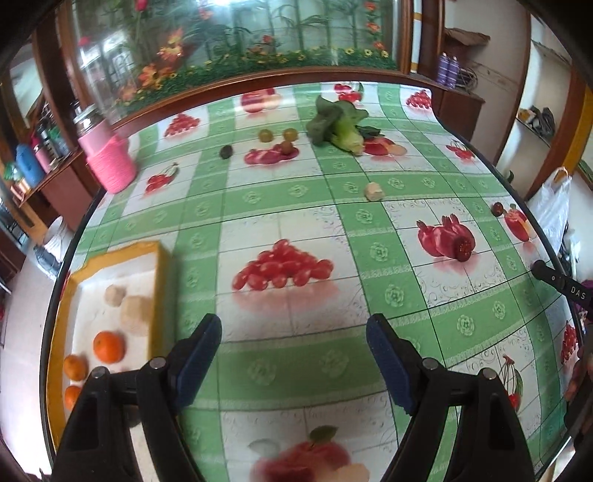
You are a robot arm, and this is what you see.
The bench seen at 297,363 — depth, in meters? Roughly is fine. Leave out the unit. 0.17
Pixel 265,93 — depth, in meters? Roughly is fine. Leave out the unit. 0.40
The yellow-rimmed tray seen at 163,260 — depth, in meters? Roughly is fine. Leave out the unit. 0.19
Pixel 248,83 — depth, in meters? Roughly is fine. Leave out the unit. 0.85
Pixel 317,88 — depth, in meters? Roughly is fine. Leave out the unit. 0.40
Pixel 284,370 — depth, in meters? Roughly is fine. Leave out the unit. 0.16
